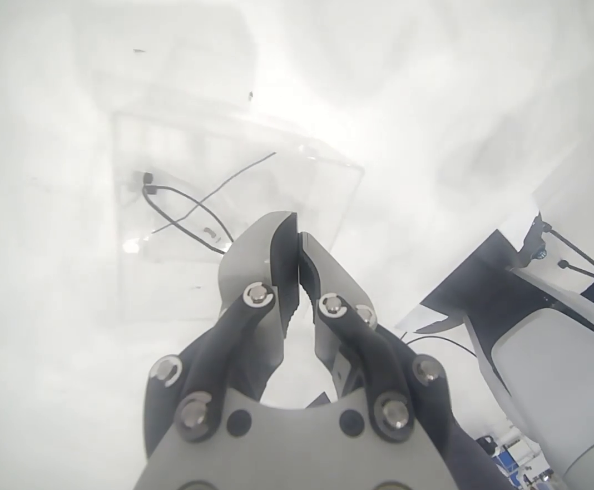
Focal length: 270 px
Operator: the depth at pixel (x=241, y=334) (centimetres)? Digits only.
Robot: 8.2
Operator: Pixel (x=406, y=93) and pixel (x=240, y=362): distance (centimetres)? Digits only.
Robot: 15.7
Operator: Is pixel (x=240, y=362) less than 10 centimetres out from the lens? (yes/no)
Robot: yes
